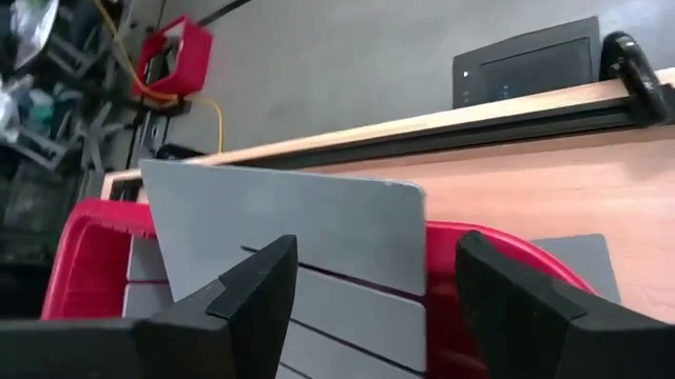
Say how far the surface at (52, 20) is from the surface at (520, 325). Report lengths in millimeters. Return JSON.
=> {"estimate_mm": 2266}
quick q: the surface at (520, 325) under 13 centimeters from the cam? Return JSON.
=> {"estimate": true}
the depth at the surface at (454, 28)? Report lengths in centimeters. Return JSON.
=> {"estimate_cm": 124.5}
